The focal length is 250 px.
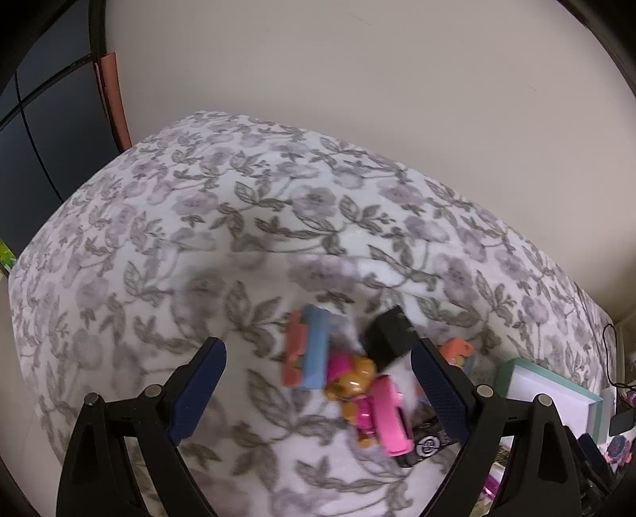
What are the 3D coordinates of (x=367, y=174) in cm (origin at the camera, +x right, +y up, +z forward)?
(8.0, 15.7, 36.1)

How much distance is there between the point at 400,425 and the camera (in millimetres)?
134

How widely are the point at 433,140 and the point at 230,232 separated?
1.206ft

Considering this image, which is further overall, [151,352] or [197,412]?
[151,352]

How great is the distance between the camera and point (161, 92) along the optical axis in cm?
56.8

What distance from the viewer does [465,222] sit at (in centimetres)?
32.2

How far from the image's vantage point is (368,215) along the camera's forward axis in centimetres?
30.7

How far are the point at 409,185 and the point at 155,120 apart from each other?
40.15 inches

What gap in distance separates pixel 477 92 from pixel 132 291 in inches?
22.25

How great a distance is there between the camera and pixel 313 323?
7.36 inches

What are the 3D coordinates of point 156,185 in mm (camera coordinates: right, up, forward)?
(-268, 147, 325)

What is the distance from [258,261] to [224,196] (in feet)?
0.43

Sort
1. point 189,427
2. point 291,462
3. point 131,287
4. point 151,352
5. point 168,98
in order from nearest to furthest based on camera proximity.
point 189,427
point 291,462
point 151,352
point 131,287
point 168,98

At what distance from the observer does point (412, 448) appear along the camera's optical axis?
142 millimetres

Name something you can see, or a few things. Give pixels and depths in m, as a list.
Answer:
- black box [392,332]: 0.172 m
- floral bedspread [239,223]: 0.284 m

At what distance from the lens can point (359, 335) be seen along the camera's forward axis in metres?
0.22

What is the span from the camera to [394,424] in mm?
133

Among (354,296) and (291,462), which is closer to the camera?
(291,462)
